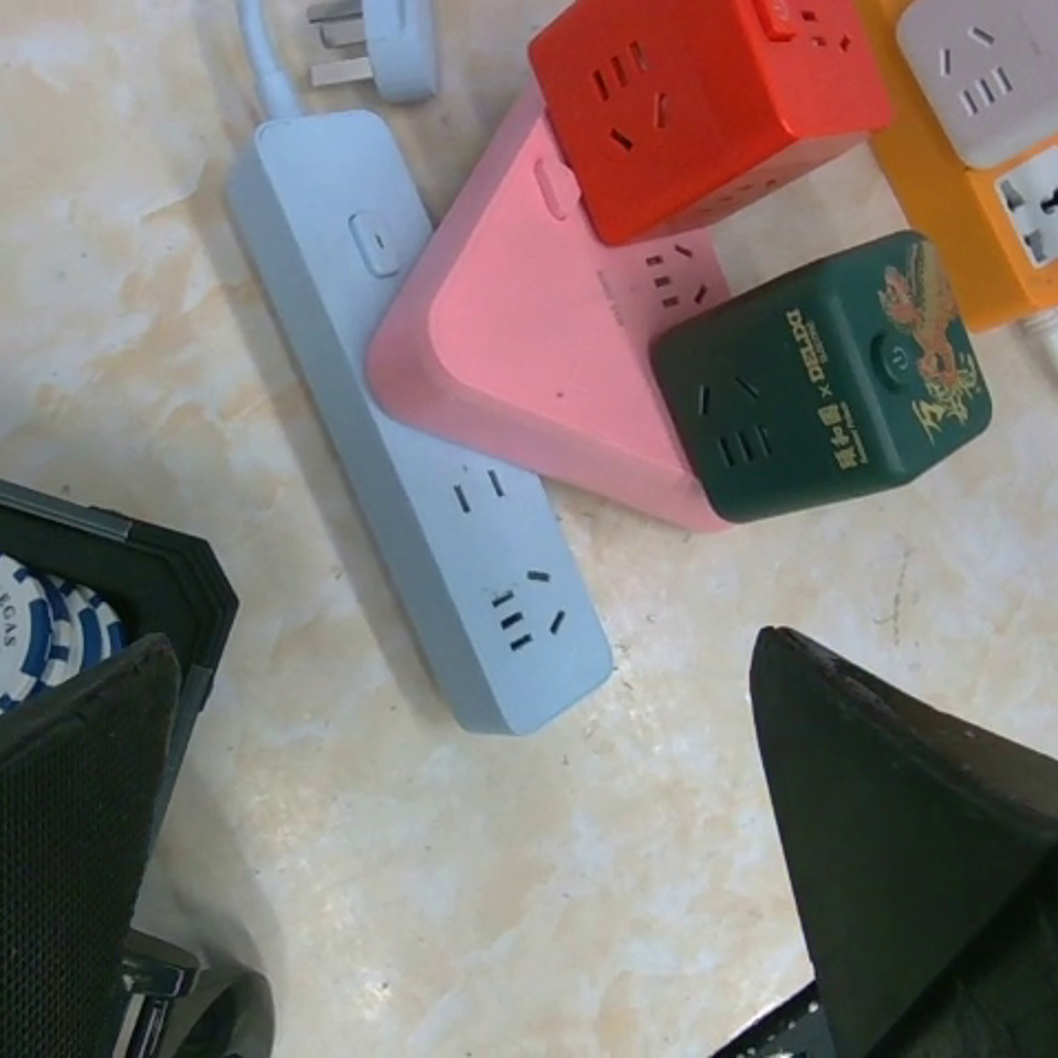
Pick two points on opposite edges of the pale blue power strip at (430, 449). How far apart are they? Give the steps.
Physical span ≈ 17.1 cm
Edge pixels: (290, 120), (546, 721)
Span in pixels = √((546 - 290)² + (721 - 120)²) = 653 px
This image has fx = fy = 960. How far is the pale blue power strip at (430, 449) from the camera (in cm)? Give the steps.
Depth = focal length · physical span / span in pixels = 960 · 17.1 / 653 = 25.1 cm
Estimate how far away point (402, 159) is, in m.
0.264
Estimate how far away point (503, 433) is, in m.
0.242
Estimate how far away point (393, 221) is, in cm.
25.8
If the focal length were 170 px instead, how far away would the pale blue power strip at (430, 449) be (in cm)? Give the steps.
Depth = focal length · physical span / span in pixels = 170 · 17.1 / 653 = 4.5 cm
